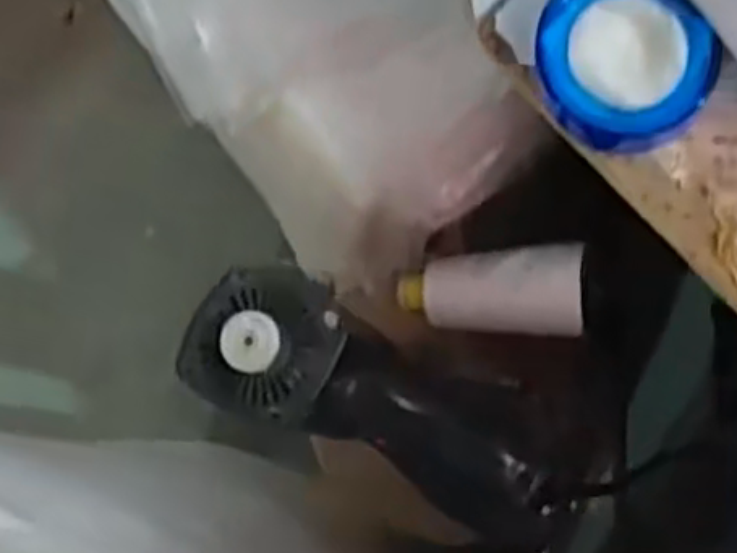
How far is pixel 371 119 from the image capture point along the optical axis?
590 mm

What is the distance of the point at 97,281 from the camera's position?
3.171 feet

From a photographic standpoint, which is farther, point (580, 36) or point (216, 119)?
point (216, 119)

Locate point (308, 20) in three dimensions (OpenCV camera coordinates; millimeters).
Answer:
(-31, -140, 597)

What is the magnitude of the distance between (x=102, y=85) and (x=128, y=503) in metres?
0.52

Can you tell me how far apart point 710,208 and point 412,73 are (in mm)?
227

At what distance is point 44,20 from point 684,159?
763 mm

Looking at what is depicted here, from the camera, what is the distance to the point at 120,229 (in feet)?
3.19

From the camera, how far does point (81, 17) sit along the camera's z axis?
3.340ft

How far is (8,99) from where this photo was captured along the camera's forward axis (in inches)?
39.85

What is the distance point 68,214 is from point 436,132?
49.7 cm

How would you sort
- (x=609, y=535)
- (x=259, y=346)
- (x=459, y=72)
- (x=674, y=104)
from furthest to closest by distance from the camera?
(x=609, y=535) → (x=459, y=72) → (x=259, y=346) → (x=674, y=104)

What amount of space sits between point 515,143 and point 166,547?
0.937 feet

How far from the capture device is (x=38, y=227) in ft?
3.23

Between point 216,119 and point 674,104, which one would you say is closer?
point 674,104

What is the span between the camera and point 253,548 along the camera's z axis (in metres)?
0.58

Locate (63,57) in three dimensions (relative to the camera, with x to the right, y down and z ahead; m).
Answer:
(-0.267, -0.196, 1.015)

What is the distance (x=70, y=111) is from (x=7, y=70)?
73 millimetres

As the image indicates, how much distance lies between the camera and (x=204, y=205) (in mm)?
959

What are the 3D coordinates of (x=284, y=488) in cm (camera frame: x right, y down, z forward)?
(-4.9, 12.8, 65.9)

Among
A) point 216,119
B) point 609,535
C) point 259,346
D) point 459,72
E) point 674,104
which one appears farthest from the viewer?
point 609,535

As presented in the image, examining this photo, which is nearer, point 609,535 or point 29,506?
point 29,506

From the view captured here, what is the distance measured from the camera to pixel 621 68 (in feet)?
1.29
